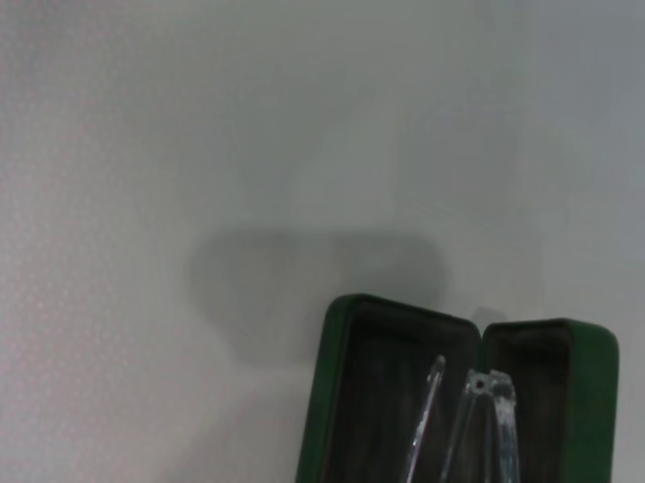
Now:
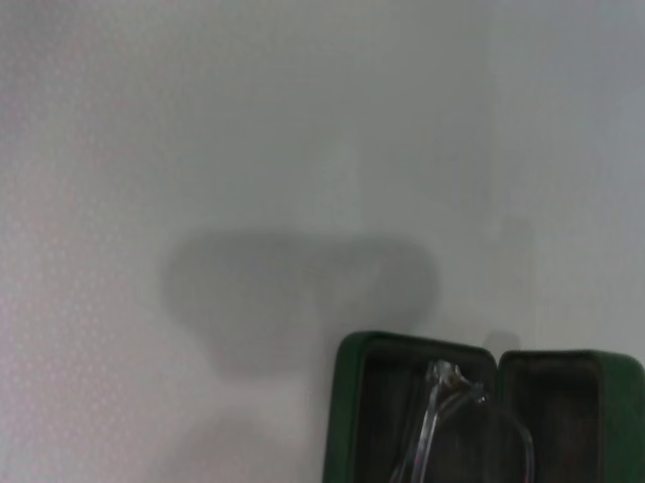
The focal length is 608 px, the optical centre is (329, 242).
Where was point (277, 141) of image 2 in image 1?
[282, 111]
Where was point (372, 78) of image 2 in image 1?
[379, 59]
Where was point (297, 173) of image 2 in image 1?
[300, 144]
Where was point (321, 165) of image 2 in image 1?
[324, 138]
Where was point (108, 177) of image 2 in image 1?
[117, 132]
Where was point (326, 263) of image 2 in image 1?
[322, 232]
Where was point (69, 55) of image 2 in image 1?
[87, 14]
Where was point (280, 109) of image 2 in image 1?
[287, 80]
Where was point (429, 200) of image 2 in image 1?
[428, 180]
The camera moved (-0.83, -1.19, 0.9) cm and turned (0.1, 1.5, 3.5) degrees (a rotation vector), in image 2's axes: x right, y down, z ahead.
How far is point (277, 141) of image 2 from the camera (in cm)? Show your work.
In image 1: (282, 111)
Lens distortion: small
With the camera's turn undone = (282, 111) rotated by (-0.1, -1.5, -3.5) degrees = (258, 115)
Shift in y = 115 - 141 = -26 px
Pixels from centre = 115 - 242 = -127 px
Depth = (focal length · move down - pixels from centre · move ahead) / shift = (608 · (-1.19) - (-127) · 0.9) / (-26) = (-723.52 - (-114.3)) / (-26) = -609.22 / (-26) = 23.4 cm
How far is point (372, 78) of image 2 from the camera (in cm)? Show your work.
In image 1: (379, 59)
Lens distortion: small
With the camera's turn undone = (379, 59) rotated by (-0.1, -1.5, -3.5) degrees = (352, 58)
Shift in x = 352 - 372 = -20 px
Pixels from centre = 352 - 329 = 23 px
Depth = (focal length · move right - pixels from centre · move ahead) / shift = (608 · (-0.83) - 23 · 0.9) / (-20) = (-504.64 - 20.7) / (-20) = -525.34 / (-20) = 26.3 cm
